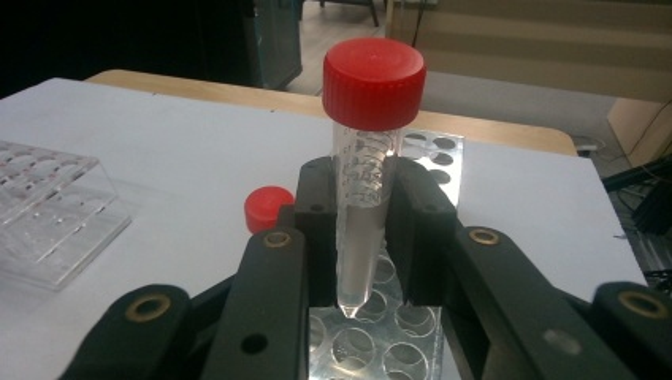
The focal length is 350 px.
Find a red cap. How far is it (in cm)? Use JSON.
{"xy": [265, 201], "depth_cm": 13.9}
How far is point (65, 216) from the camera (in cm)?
27.8
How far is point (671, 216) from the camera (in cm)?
117.4
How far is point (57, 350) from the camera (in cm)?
22.8
